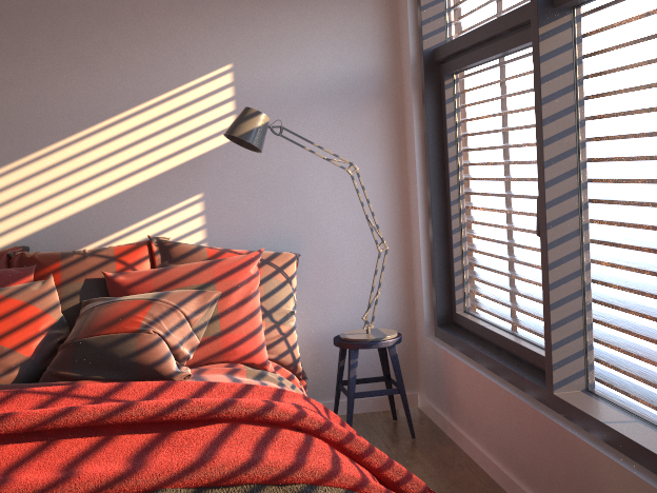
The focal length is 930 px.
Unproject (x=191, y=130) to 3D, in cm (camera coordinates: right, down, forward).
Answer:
(-70, -59, 472)

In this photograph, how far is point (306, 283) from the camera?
487 centimetres

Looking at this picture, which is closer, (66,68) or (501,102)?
(501,102)

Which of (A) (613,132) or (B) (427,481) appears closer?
(A) (613,132)

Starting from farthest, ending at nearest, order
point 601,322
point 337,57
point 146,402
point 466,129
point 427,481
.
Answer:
point 337,57, point 466,129, point 427,481, point 601,322, point 146,402

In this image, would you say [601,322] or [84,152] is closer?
[601,322]

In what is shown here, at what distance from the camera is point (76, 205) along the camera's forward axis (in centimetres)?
466

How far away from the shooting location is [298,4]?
4.76 m

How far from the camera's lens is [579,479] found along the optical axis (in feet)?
9.83

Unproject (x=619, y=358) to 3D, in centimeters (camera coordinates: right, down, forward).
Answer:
(94, 36, 304)

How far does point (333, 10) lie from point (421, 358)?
186 cm

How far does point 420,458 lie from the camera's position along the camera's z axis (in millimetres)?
4145

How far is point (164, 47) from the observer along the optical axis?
15.3 feet

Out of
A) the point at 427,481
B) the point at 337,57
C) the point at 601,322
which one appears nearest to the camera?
the point at 601,322

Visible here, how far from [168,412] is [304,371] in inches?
84.2

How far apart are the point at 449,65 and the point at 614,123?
1.63m

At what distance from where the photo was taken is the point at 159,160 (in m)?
4.70

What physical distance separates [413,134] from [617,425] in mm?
2212

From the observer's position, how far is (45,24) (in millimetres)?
4567

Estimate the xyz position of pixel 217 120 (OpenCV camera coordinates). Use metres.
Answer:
(-0.57, -0.64, 4.74)

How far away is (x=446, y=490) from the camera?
3733 millimetres

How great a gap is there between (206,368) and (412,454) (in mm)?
1028

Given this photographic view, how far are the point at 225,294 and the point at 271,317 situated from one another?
33 centimetres
